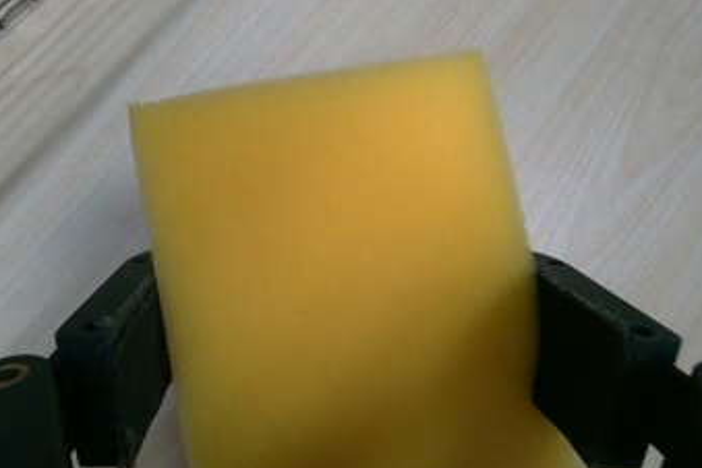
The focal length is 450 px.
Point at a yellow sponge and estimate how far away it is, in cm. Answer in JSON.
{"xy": [338, 284], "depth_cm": 7.7}
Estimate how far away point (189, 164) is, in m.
0.077
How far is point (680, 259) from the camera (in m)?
0.162
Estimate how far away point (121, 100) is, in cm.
14.3
